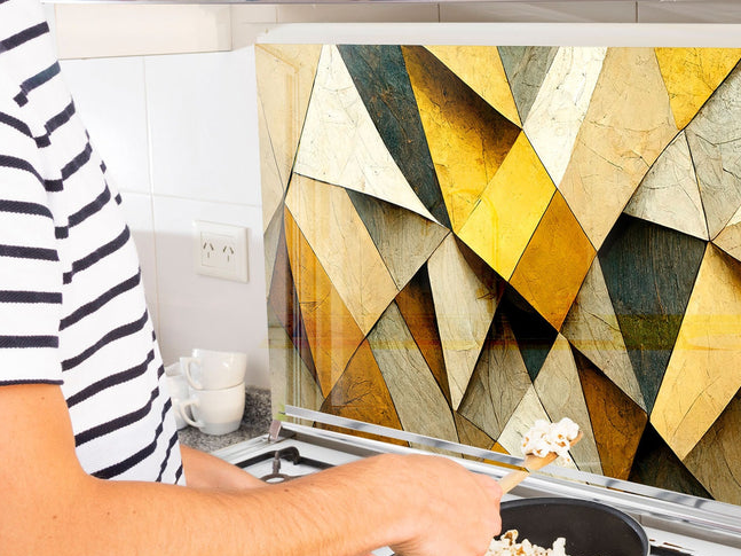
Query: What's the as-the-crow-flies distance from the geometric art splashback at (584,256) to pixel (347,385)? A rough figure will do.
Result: The distance is about 0.4 m.
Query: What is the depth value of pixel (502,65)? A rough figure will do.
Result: It's roughly 1.9 m from the lens.
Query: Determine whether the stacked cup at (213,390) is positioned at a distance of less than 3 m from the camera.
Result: Yep.
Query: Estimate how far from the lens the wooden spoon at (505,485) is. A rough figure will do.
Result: I'd estimate 1.5 m.
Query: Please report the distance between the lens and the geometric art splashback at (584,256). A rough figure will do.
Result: Roughly 1.9 m from the viewpoint.
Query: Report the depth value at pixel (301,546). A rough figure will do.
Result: 1.2 m.
